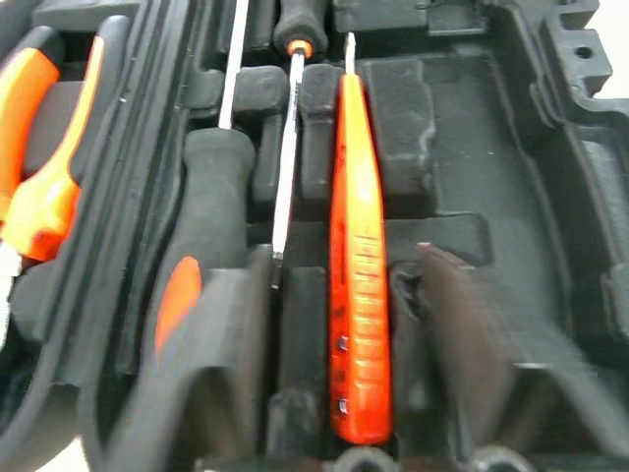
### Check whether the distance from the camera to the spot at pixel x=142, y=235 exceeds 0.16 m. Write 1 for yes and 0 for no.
0

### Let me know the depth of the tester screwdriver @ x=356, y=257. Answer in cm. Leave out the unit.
9.7

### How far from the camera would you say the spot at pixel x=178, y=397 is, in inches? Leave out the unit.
2.5

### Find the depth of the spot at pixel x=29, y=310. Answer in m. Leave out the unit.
0.109

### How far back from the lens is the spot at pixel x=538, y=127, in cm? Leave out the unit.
12.2

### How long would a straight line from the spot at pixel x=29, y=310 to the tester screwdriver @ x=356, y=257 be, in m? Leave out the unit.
0.093

